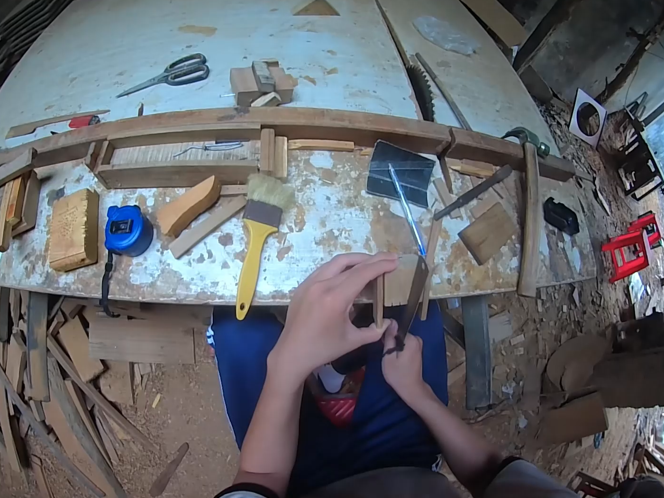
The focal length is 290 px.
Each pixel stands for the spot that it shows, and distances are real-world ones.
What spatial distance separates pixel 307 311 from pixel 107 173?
1.056ft

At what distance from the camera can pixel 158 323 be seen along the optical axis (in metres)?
0.910

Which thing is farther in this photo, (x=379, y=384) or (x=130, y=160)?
(x=379, y=384)

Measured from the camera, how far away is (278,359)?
304 millimetres

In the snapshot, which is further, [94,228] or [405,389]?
[405,389]

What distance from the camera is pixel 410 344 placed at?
1.411ft

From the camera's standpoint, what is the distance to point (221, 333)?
1.416 ft

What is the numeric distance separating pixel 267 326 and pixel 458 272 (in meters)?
0.290

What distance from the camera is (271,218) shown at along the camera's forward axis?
13.85 inches

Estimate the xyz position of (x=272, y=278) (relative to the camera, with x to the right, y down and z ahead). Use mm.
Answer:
(-70, 35, 344)

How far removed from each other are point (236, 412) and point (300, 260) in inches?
11.72

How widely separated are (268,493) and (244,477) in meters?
0.053

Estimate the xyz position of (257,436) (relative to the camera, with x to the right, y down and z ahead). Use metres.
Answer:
(-0.096, 0.250, 0.322)

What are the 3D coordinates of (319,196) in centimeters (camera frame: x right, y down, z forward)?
(-1.7, -7.0, 38.9)

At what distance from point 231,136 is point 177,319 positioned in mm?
827

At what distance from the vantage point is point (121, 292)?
298 millimetres

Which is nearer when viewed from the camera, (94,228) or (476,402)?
(94,228)

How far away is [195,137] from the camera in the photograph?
13.67 inches

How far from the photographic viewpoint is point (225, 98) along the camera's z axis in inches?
16.62

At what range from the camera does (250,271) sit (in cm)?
32.8

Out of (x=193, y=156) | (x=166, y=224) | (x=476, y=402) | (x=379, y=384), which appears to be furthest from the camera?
(x=379, y=384)

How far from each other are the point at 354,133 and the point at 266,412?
39.7 centimetres

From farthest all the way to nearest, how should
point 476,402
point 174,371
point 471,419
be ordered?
point 471,419, point 174,371, point 476,402
